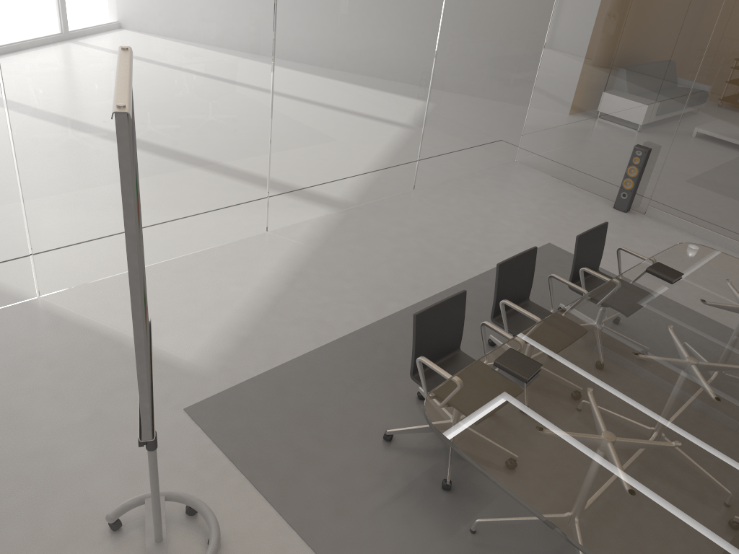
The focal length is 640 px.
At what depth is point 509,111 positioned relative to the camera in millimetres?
7320

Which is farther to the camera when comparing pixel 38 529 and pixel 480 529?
pixel 480 529

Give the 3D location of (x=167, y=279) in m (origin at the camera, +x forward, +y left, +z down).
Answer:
(4.71, 1.48, 0.02)

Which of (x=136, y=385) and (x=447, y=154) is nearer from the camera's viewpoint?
(x=136, y=385)

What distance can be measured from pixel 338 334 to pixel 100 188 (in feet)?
6.14

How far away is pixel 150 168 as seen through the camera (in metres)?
4.48

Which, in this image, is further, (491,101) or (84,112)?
(491,101)

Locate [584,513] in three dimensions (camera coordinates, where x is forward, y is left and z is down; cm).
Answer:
(238, -80, 88)

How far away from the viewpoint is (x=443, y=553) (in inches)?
118

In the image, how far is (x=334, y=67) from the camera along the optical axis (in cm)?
523

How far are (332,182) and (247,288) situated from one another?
5.08 feet

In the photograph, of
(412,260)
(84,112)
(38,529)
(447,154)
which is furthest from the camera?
(447,154)

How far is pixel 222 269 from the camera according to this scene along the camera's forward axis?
194 inches

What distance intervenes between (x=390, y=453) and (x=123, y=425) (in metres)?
1.44

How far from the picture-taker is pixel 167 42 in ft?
13.7

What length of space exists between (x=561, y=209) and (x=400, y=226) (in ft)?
6.30

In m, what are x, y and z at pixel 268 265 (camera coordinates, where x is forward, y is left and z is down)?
(5.05, 0.79, -0.09)

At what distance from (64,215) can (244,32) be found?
1761 mm

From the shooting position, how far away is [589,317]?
11.7 feet

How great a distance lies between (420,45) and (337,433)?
12.4ft

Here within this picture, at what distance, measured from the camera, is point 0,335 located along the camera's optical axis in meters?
3.95

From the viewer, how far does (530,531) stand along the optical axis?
3.16 metres

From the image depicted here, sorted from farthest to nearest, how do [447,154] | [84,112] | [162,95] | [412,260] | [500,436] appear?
[447,154]
[412,260]
[162,95]
[84,112]
[500,436]
